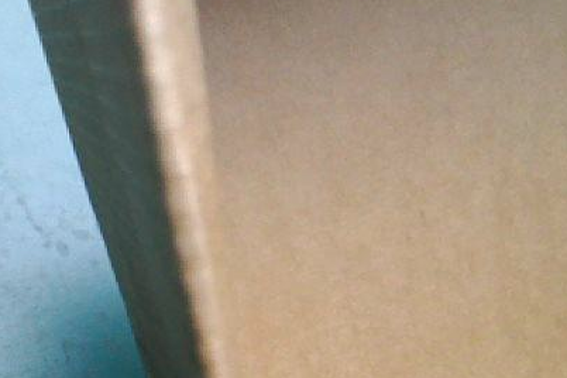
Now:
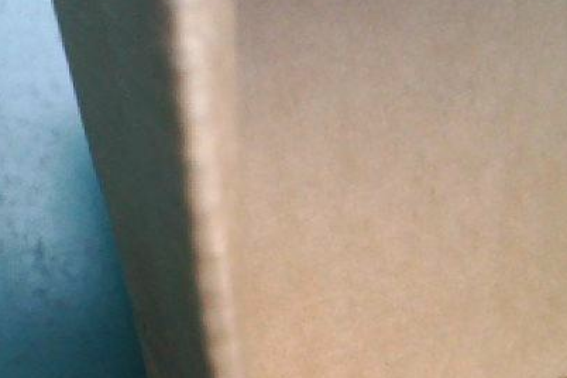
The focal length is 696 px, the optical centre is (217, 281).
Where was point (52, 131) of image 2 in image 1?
[3, 287]
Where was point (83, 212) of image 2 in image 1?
[30, 347]
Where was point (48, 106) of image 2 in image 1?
[0, 267]
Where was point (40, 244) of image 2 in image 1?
out of view
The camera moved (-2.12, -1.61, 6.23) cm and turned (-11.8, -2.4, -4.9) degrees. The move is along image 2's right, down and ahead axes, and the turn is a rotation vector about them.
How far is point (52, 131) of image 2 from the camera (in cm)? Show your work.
In image 1: (3, 287)
Lens distortion: small
Without the rotation = (3, 287) rotated by (11.8, 2.4, 4.9) degrees = (37, 125)
Parallax in x = 37 - 52 = -15 px
Pixels from centre = 37 - 217 = -180 px
Depth = (focal length × move right - pixels from centre × move ahead) / parallax = (696 × (-2.12) - (-180) × 6.23) / (-15) = (-1475.52 - (-1121.4)) / (-15) = -354.12 / (-15) = 23.6 cm
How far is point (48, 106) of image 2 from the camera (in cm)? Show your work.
In image 1: (0, 267)
Lens distortion: small
Without the rotation = (0, 267) rotated by (11.8, 2.4, 4.9) degrees = (34, 104)
Parallax in x = 34 - 48 = -14 px
Pixels from centre = 34 - 217 = -183 px
Depth = (focal length × move right - pixels from centre × move ahead) / parallax = (696 × (-2.12) - (-183) × 6.23) / (-14) = (-1475.52 - (-1140.09)) / (-14) = -335.43 / (-14) = 24.0 cm
